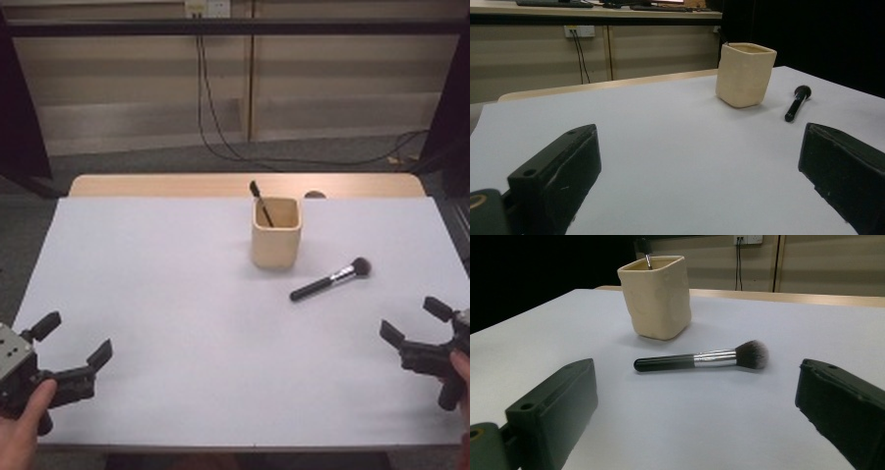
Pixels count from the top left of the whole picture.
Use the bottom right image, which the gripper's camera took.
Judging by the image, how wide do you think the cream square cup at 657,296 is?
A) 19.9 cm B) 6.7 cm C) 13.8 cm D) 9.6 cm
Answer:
D
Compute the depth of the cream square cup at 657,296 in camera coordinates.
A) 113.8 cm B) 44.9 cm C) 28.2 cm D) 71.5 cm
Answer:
C
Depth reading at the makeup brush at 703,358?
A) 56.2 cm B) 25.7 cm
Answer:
B
